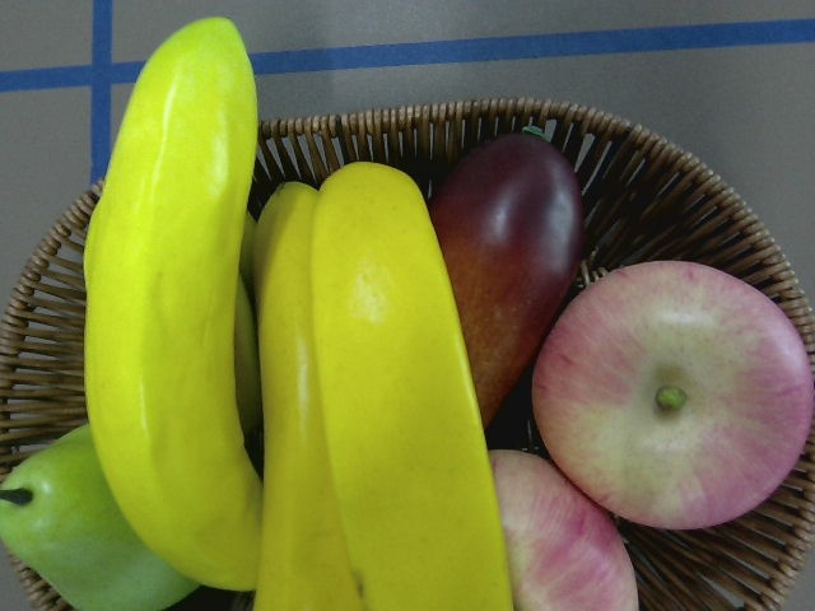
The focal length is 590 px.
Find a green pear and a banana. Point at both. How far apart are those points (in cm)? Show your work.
Green pear: at (64, 525), depth ≈ 17.7 cm
Banana: at (162, 248), depth ≈ 16.0 cm
Offset across the image ≈ 9.0 cm
Depth offset = 17.7 - 16.0 = 1.7 cm
Total distance = √(offset across the image² + depth offset²) = √(9.0² + 1.7²) = 9.2 cm
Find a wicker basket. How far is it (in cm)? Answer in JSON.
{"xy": [657, 204], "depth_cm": 22.5}
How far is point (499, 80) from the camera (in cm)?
26.0
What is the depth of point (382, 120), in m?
0.23
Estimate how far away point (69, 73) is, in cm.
28.1
